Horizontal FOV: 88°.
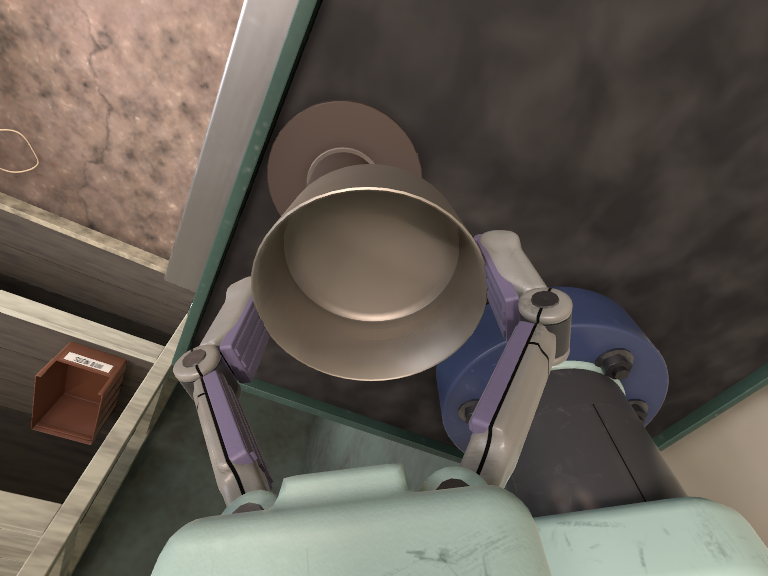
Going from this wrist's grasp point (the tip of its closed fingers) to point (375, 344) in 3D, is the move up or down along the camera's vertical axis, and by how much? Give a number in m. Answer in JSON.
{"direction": "down", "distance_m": 0.022}

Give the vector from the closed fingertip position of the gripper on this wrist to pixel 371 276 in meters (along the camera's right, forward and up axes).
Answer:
(-0.001, 0.025, 0.004)

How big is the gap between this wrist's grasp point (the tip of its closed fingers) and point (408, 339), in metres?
0.033

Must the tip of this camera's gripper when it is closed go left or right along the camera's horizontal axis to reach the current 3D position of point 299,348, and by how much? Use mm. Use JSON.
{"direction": "left", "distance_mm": 25}

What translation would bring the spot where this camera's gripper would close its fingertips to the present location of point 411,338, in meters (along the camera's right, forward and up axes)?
(0.015, 0.023, -0.019)

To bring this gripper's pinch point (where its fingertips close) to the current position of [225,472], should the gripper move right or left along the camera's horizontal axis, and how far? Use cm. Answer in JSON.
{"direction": "left", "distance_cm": 2.7}

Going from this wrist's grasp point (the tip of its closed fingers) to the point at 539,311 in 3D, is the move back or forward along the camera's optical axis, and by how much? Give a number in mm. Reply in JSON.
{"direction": "back", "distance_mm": 38}

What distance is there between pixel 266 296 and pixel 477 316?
0.225 feet

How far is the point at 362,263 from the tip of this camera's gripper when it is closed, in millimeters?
24

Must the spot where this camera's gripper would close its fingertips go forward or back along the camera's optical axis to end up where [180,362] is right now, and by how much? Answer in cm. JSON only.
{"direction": "back", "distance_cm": 2.5}

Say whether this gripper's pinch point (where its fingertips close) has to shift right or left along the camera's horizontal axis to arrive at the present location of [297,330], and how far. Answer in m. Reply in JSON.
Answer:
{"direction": "left", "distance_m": 0.027}

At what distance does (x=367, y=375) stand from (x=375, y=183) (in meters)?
0.070

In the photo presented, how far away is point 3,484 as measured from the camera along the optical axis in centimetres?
106.7

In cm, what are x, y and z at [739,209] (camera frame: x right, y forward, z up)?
(23.6, 26.5, 5.2)

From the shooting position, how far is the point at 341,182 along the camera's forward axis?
11.0 centimetres

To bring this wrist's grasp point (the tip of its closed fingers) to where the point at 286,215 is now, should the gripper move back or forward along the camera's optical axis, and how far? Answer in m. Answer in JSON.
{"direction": "back", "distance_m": 0.023}

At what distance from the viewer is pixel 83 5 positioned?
0.982 meters

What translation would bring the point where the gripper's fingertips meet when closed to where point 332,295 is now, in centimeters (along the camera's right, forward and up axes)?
(-1.6, 3.0, -0.3)

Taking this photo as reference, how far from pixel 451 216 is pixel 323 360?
0.230ft

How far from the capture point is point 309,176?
242mm
